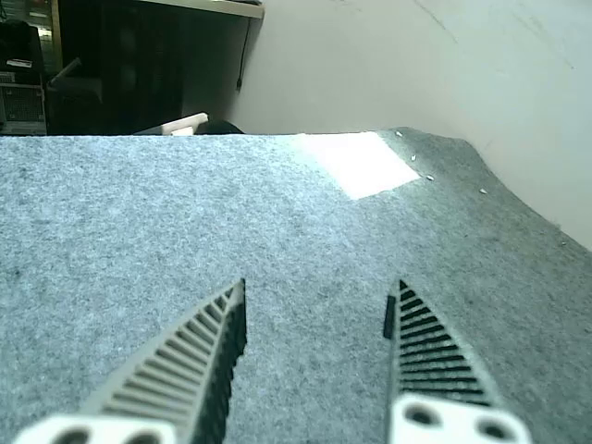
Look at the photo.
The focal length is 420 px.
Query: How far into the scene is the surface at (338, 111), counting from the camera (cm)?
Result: 79 centimetres
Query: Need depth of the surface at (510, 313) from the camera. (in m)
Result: 0.33 metres
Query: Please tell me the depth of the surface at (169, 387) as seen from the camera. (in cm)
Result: 9 centimetres
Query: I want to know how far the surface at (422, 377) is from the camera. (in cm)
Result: 9 centimetres
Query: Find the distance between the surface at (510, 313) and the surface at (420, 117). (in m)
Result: 0.37 metres
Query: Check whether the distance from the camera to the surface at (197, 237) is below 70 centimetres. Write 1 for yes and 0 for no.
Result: 1
